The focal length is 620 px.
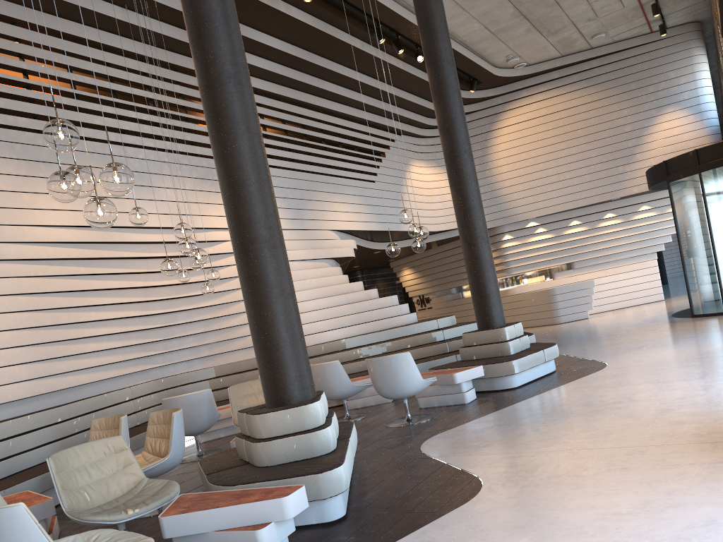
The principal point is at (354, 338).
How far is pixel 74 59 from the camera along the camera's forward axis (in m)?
7.54

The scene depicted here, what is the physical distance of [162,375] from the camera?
900 cm

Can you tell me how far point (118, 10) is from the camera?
7699 mm

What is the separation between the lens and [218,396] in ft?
30.5

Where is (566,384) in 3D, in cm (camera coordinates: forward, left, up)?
(693, -236, -52)

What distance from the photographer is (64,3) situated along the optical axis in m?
7.14

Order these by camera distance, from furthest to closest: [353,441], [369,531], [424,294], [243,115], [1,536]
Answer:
[424,294]
[353,441]
[243,115]
[369,531]
[1,536]

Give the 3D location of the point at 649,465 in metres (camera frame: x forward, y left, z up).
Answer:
(3.72, -1.76, -0.76)

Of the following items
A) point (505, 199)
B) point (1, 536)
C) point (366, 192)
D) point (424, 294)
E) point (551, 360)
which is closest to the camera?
point (1, 536)

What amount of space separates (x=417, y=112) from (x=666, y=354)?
918 centimetres

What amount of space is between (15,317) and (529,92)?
12829 millimetres

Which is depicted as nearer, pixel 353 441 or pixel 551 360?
pixel 353 441

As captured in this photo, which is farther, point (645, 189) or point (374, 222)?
point (645, 189)

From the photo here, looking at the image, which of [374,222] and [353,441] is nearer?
[353,441]

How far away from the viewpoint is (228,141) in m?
4.30

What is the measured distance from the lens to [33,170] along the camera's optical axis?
679 centimetres

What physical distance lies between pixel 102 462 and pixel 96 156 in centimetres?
470

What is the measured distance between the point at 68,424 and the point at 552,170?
41.0ft

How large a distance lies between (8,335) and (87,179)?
3898 millimetres

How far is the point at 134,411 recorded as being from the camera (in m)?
8.27

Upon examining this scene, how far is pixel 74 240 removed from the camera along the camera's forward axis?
7.11 m

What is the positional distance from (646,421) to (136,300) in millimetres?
6183

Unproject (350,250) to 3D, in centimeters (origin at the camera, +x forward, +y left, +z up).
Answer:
(1186, 7, 167)
